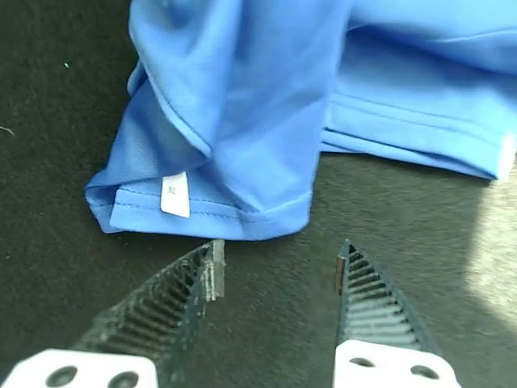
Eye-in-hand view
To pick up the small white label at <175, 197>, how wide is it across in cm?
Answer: About 1.1 centimeters, judging by the image.
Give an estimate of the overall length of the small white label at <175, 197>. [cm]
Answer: Roughly 1.6 centimeters.
